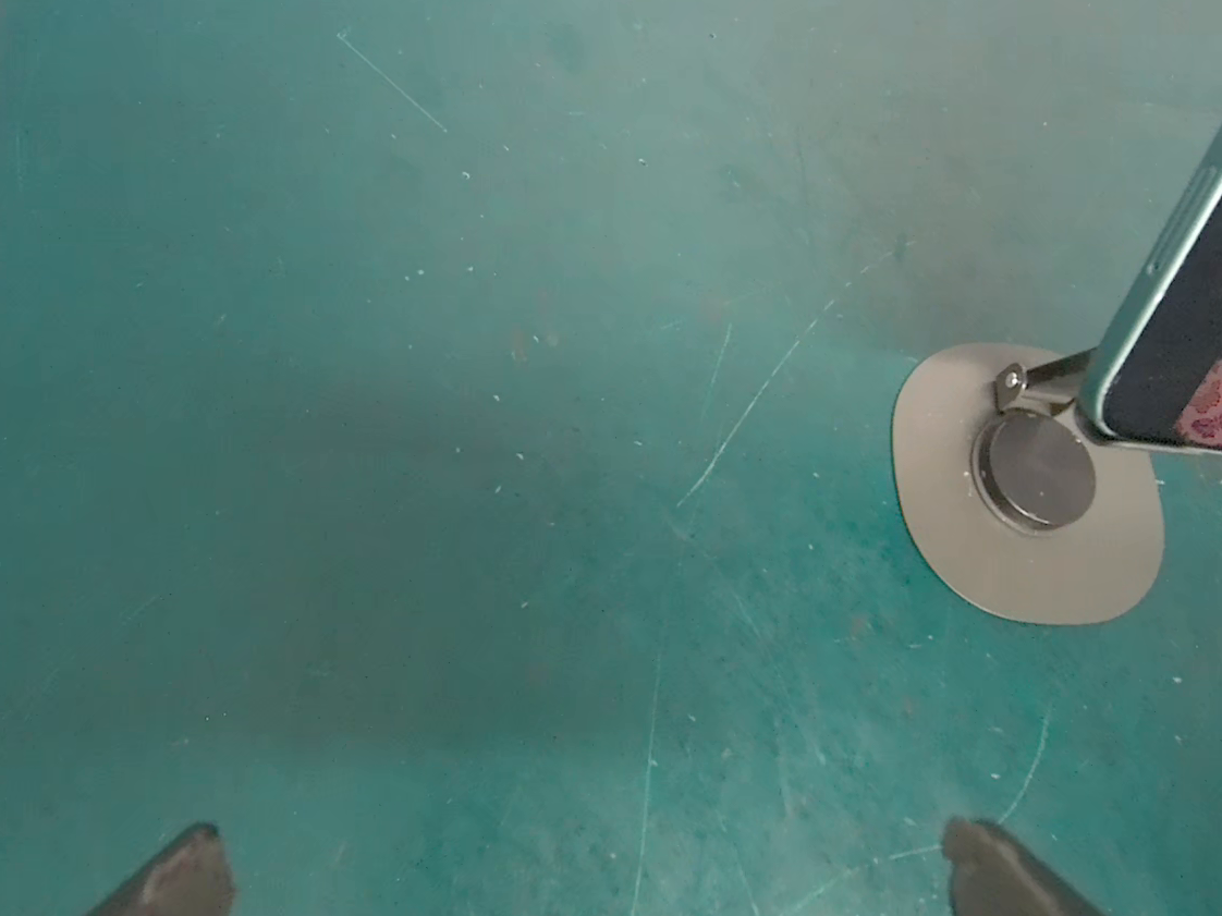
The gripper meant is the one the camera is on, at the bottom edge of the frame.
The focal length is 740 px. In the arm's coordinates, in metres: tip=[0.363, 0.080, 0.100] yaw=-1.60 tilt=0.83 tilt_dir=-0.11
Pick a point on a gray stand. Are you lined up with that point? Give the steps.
Gray stand: pixel (1030, 509)
Spot straight below the gripper: (551, 824)
Offset right in the image ≈ 0.139 m
Offset up in the image ≈ 0.075 m
Image right, in the arm's axes = (cos(yaw), sin(yaw)) = (cos(-1.60), sin(-1.60)) = (-0.029, -1.000)
Image up, in the arm's axes = (-sin(yaw), cos(yaw)) = (1.000, -0.029)
Move = offset right * image right + offset up * image up = 0.139 * (-0.029, -1.000) + 0.075 * (1.000, -0.029) = (0.071, -0.141) m
Target = tip + move = (0.363, 0.080) + (0.071, -0.141) = (0.434, -0.061) m
Distance to move = sqrt(0.071^2 + (-0.141)^2) = 0.158 m
Lined up (within 0.02 m)? 0.158 >= 0.02, so no
